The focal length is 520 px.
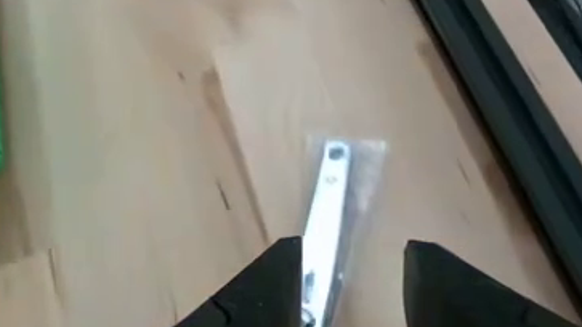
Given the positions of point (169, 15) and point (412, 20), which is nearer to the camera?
point (412, 20)

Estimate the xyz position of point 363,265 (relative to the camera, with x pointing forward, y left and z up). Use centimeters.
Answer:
(20.0, -2.8, -3.9)

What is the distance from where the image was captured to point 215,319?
2.74 inches

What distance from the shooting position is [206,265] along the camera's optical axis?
0.696ft

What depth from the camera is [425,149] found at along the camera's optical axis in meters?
0.212

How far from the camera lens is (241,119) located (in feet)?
0.768

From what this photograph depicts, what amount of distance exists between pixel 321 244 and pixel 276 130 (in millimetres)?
59

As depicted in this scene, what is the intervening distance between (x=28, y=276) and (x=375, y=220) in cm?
15.0

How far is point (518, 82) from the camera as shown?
19.7cm

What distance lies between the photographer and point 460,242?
0.196 m

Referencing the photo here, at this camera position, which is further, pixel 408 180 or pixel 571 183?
pixel 408 180

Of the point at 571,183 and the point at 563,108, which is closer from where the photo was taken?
the point at 571,183

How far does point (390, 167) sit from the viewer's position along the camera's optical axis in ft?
0.696

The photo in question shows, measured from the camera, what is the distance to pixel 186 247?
0.710 ft

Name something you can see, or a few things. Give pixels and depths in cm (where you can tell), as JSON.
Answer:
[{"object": "clear packet", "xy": [327, 233]}, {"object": "black frame rail", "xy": [512, 135], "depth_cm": 19.3}]

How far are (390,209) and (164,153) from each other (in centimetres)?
10.3

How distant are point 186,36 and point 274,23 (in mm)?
44

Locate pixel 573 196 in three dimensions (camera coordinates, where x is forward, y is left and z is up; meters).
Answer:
(0.180, -0.099, -0.012)
